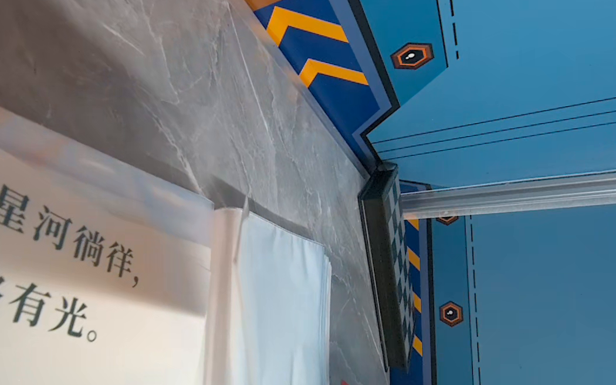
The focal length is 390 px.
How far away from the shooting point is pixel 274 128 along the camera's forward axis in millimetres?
383

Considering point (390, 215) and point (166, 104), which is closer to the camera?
point (166, 104)

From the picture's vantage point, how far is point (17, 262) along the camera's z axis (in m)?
0.132

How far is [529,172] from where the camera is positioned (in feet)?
2.563

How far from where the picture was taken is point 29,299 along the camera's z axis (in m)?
0.134

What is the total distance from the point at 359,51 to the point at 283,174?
0.172 metres

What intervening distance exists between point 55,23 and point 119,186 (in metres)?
0.076

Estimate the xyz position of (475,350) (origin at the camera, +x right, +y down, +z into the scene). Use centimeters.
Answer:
(32.0, 29.0, 77.7)

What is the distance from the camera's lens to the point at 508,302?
782mm

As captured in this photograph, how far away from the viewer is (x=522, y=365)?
2.422ft

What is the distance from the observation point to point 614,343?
2.292 feet

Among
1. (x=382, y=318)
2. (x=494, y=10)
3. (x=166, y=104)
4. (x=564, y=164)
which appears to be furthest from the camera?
(x=564, y=164)

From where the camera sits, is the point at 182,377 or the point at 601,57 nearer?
the point at 182,377

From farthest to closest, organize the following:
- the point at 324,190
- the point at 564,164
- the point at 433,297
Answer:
the point at 433,297 → the point at 564,164 → the point at 324,190

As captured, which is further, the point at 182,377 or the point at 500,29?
the point at 500,29

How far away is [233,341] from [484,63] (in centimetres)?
42.0

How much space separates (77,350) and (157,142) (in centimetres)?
12.4

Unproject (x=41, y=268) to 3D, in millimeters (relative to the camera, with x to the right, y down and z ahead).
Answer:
(-104, 28, 140)

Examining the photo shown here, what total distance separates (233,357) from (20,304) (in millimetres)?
140

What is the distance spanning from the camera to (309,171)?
0.455 meters

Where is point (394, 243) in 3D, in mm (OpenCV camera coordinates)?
(140, 83, 676)

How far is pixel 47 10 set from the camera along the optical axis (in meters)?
0.178

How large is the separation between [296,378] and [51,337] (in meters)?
0.238
